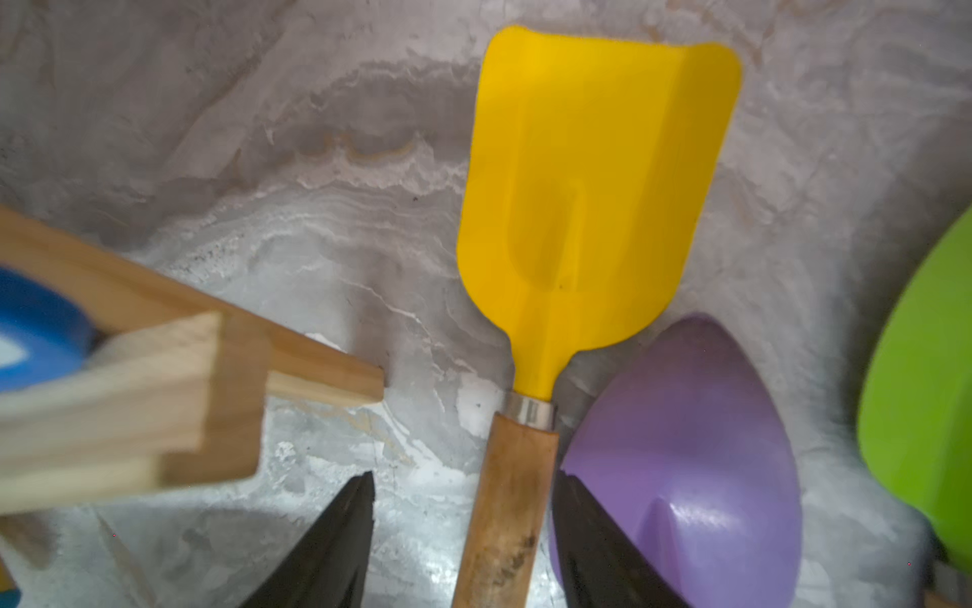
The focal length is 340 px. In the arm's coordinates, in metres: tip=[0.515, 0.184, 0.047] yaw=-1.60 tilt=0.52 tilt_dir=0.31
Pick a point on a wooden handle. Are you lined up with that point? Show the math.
Wooden handle: at (505, 505)
Going straight down, the gripper lands at: (476, 470)
Offset right in the image: about 0.009 m
Offset up in the image: about -0.007 m
Image right, in the arm's axes = (cos(yaw), sin(yaw)) = (cos(-1.60), sin(-1.60)) = (-0.029, -1.000)
Image up, in the arm's axes = (-sin(yaw), cos(yaw)) = (1.000, -0.029)
Move = offset right * image right + offset up * image up = 0.009 * (-0.029, -1.000) + (-0.007) * (1.000, -0.029) = (-0.007, -0.009) m
New position = tip + move = (0.515, 0.184) + (-0.007, -0.009) = (0.508, 0.175) m
Length of the move = sqrt((-0.007)^2 + (-0.009)^2) = 0.011 m
Lined up (within 0.02 m)? 0.011 < 0.02, so yes
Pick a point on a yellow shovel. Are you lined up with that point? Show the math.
Yellow shovel: at (589, 200)
Going straight down, the gripper lands at: (476, 470)
Offset right in the image: about 0.036 m
Offset up in the image: about 0.081 m
Image right, in the arm's axes = (cos(yaw), sin(yaw)) = (cos(-1.60), sin(-1.60)) = (-0.029, -1.000)
Image up, in the arm's axes = (-sin(yaw), cos(yaw)) = (1.000, -0.029)
Move = offset right * image right + offset up * image up = 0.036 * (-0.029, -1.000) + 0.081 * (1.000, -0.029) = (0.080, -0.038) m
New position = tip + move = (0.515, 0.184) + (0.080, -0.038) = (0.595, 0.146) m
Length of the move = sqrt(0.080^2 + (-0.038)^2) = 0.089 m
Lined up (within 0.02 m)? 0.089 >= 0.02, so no
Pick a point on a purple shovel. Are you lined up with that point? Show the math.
Purple shovel: at (684, 447)
Going straight down, the gripper lands at: (476, 470)
Offset right in the image: about 0.063 m
Offset up in the image: about 0.010 m
Image right, in the arm's axes = (cos(yaw), sin(yaw)) = (cos(-1.60), sin(-1.60)) = (-0.029, -1.000)
Image up, in the arm's axes = (-sin(yaw), cos(yaw)) = (1.000, -0.029)
Move = offset right * image right + offset up * image up = 0.063 * (-0.029, -1.000) + 0.010 * (1.000, -0.029) = (0.008, -0.063) m
New position = tip + move = (0.515, 0.184) + (0.008, -0.063) = (0.523, 0.121) m
Length of the move = sqrt(0.008^2 + (-0.063)^2) = 0.064 m
Lined up (within 0.02 m)? 0.064 >= 0.02, so no
